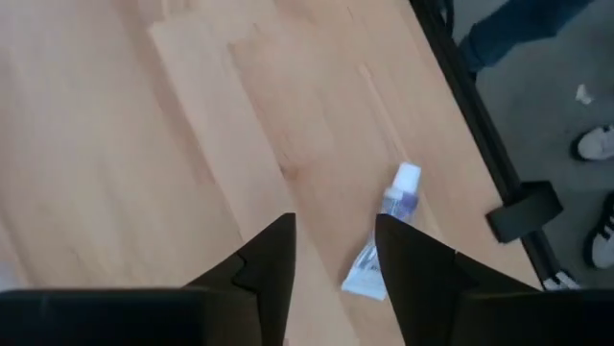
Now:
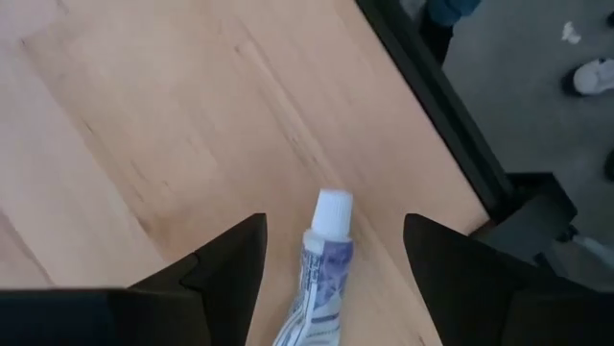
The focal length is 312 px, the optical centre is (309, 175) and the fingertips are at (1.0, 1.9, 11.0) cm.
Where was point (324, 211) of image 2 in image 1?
[403, 176]
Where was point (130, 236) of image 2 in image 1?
[275, 178]
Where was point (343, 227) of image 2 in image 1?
[414, 186]
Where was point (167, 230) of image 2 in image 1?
[298, 176]
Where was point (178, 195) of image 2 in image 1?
[307, 155]
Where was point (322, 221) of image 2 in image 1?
[402, 181]
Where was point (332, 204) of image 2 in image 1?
[410, 171]
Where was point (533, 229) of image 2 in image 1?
[530, 215]
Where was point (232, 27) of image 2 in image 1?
[355, 56]
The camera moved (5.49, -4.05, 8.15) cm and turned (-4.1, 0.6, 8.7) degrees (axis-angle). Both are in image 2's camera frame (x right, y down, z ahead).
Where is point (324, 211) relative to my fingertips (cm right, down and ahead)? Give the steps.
Same point in image 1: (403, 176)
Lens distortion: small
Without the rotation = (403, 176) rotated by (4.1, -0.6, -8.7) degrees = (397, 140)
Parallax in x = 397 − 324 = 73 px
Pixels from centre = 397 − 309 = 88 px
Depth = (focal length × move right − pixels from centre × move ahead) ÷ parallax = (312 × 5.49 − 88 × 8.15) ÷ 73 = (1712.88 − 717.2) ÷ 73 = 995.68 ÷ 73 = 13.6 cm
Right of the camera = (x − centre x) × depth ÷ focal length = (324 − 309) × 13.6 ÷ 312 = 0.7 cm
Down from the camera = (y − centre y) × depth ÷ focal length = (211 − 175) × 13.6 ÷ 312 = 1.6 cm
From the fingertips = (right, down, depth) − fingertips = (0.7, 1.6, 13.6) − (1.0, 1.9, 11.0) = (-0.3, -0.3, 2.6) cm
If I closed now, would that point be between the fingertips? no
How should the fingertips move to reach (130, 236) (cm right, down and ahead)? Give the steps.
Same point in image 1: (275, 178)
Lens distortion: small
Without the rotation = (275, 178) rotated by (4.1, -0.6, -8.7) degrees = (271, 161)
Parallax in x = 271 − 130 = 141 px
Pixels from centre = 271 − 309 = -38 px
Depth = (focal length × move right − pixels from centre × move ahead) ÷ parallax = (312 × 5.49 − (-38) × 8.15) ÷ 141 = (1712.88 − (-309.7)) ÷ 141 = 2022.58 ÷ 141 = 14.3 cm
Right of the camera = (x − centre x) × depth ÷ focal length = (130 − 309) × 14.3 ÷ 312 = -8.2 cm
Down from the camera = (y − centre y) × depth ÷ focal length = (236 − 175) × 14.3 ÷ 312 = 2.8 cm
From the fingertips = (right, down, depth) − fingertips = (-8.2, 2.8, 14.3) − (1.0, 1.9, 11.0) = (-9.2, 0.9, 3.3) cm
If I closed now, would that point be between the fingertips? no
